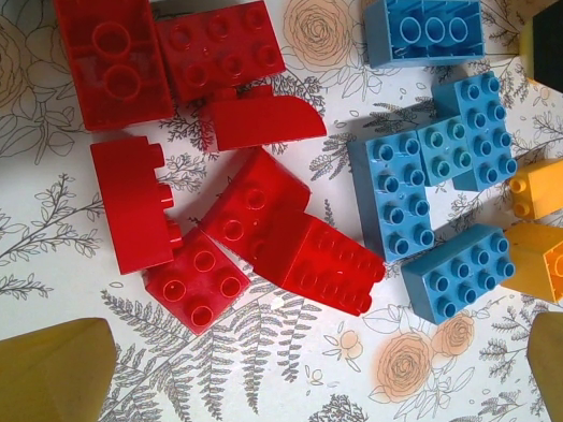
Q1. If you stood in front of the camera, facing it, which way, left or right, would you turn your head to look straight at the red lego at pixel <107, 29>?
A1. right

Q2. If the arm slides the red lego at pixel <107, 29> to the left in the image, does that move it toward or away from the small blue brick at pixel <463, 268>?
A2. away from

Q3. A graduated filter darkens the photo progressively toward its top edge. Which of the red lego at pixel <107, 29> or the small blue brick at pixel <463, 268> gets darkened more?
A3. the red lego

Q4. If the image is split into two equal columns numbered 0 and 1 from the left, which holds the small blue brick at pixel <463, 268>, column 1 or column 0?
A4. column 1

